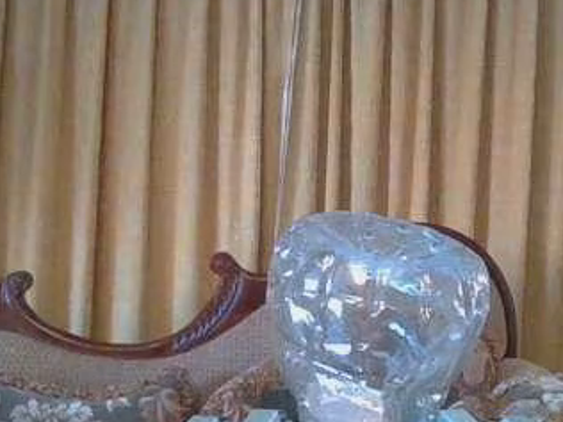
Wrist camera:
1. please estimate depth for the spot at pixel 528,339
2.42 m
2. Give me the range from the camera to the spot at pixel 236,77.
2.45 m
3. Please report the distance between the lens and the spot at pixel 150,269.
2.43 m
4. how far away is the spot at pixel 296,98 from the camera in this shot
2.43 m
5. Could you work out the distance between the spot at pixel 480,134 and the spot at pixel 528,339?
0.75 m
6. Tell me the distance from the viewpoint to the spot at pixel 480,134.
2.46 m
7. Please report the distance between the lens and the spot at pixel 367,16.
2.47 m
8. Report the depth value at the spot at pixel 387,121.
2.48 m
